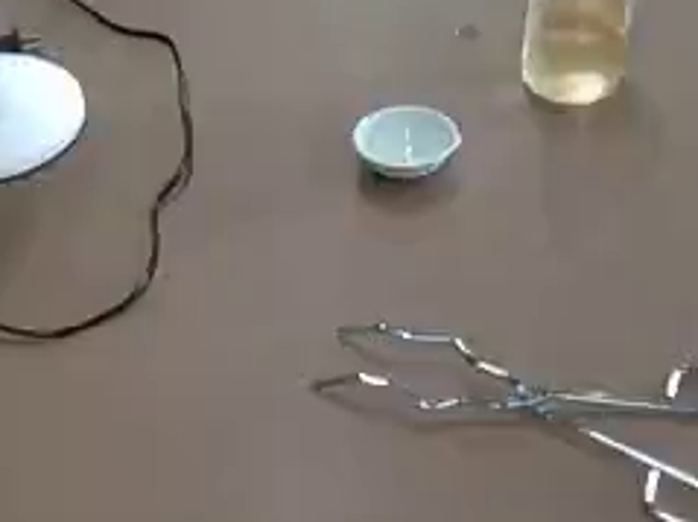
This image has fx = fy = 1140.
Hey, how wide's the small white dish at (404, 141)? 6.7 centimetres
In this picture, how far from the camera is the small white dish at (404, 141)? 73.4 centimetres
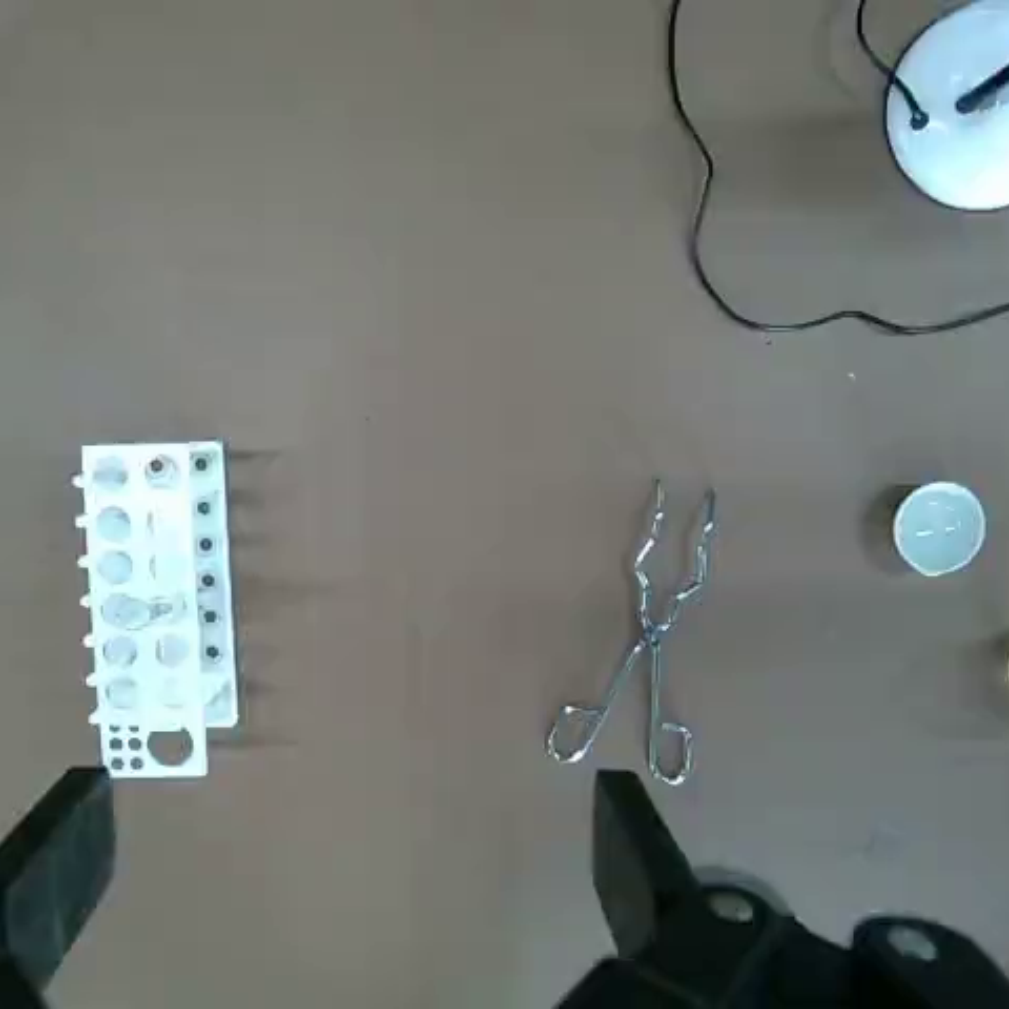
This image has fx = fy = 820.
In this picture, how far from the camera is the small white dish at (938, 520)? 58.8 centimetres
